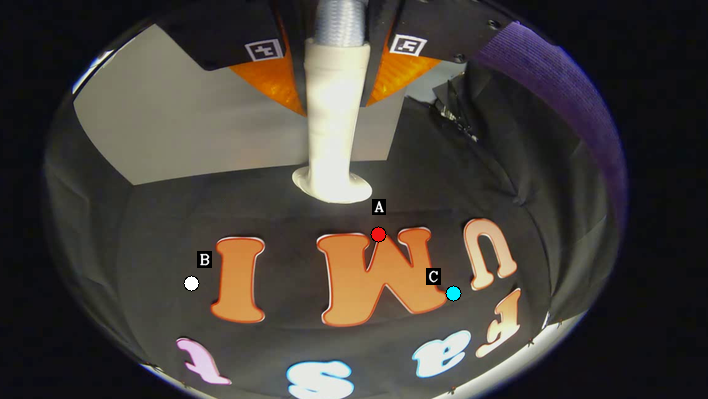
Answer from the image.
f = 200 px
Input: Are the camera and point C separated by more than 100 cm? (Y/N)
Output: N.
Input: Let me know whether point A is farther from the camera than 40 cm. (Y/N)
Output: Y.
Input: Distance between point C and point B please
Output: About 85 cm.
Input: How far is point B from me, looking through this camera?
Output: About 41 cm.
